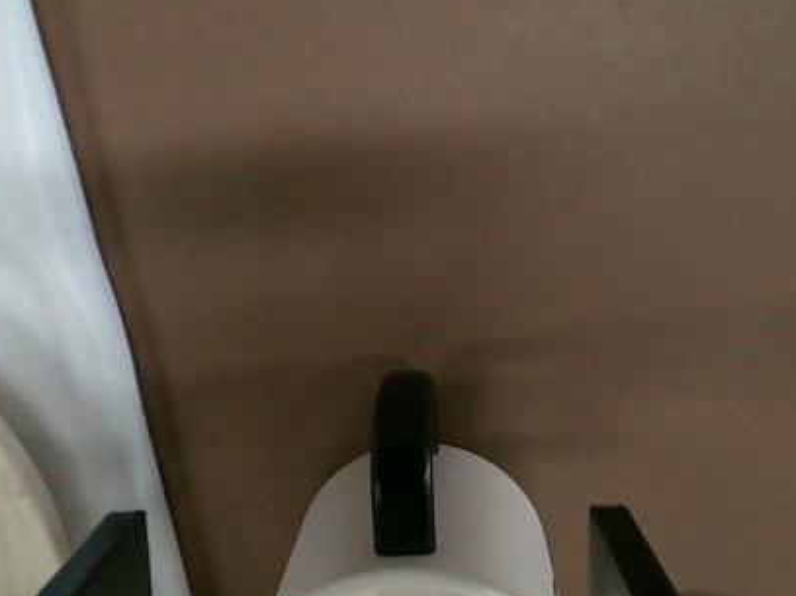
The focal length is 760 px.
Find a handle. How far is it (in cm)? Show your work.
Location: (403, 440)
Edges: (372, 464), (431, 464)
Apparent size = 431 - 372 = 59 px
Real size ≈ 1.5 cm
Depth = focal length · real size / apparent size = 760 · 1.5 / 59 = 19.3 cm
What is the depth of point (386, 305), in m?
0.257
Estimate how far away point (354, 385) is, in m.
0.263
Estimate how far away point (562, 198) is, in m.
0.247
